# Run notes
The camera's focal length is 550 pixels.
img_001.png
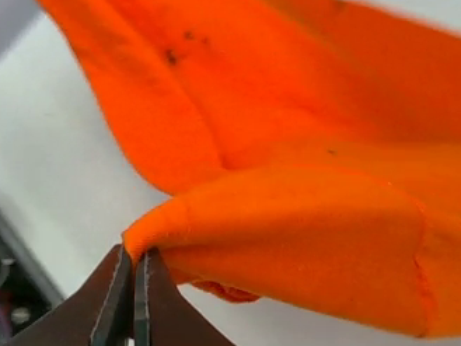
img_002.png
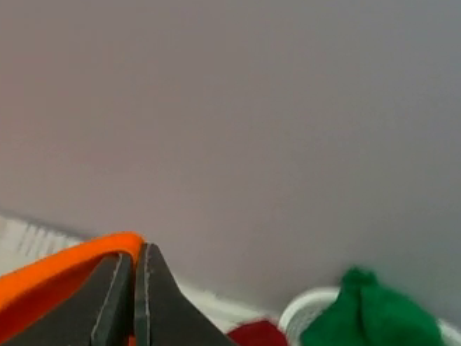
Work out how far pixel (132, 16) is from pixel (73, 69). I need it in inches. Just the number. 3.5
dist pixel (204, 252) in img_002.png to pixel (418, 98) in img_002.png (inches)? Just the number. 12.6
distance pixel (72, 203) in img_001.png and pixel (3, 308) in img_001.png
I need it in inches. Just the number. 5.8
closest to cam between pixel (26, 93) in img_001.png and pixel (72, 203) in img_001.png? pixel (72, 203) in img_001.png
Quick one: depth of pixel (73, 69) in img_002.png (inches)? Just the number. 19.9
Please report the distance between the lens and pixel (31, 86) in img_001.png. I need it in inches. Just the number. 30.1
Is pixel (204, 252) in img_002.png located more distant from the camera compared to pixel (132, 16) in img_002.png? yes
